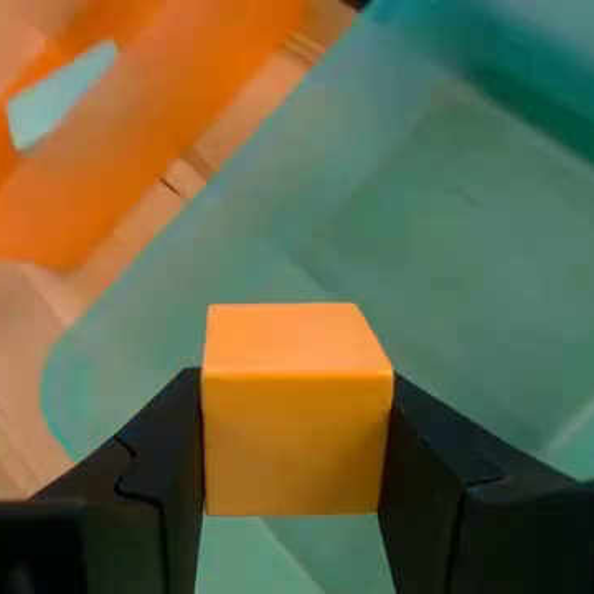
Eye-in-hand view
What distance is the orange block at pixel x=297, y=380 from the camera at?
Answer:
approximately 0.083 m
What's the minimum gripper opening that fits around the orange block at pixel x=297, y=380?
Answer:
approximately 0.030 m
